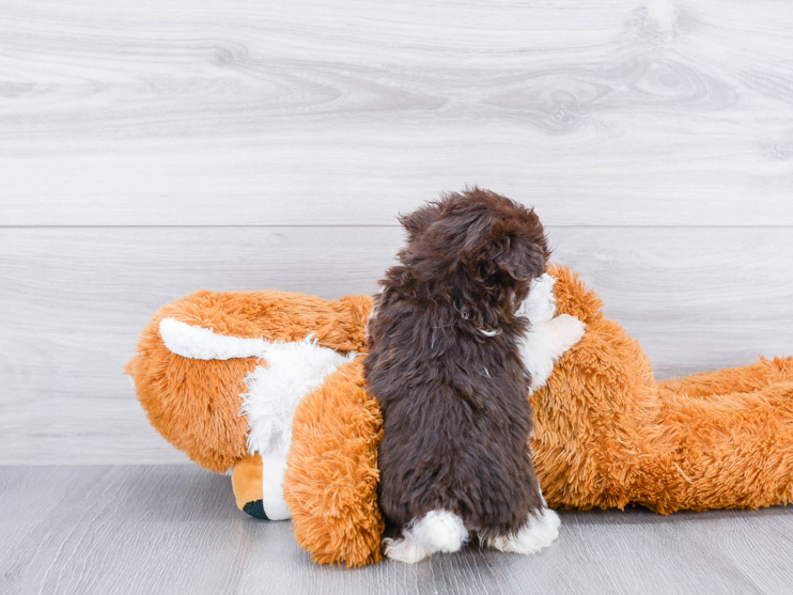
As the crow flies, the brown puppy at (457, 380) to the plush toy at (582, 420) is 12.9 cm.
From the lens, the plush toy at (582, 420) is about 69.1 cm away.
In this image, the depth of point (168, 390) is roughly 69.4 cm.
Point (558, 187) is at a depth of 81.5 cm.
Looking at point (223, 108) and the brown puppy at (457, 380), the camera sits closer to the brown puppy at (457, 380).
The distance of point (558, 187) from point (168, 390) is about 40.0 cm.
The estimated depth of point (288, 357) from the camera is 70.0 cm.
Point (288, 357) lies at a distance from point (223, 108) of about 26.0 cm.
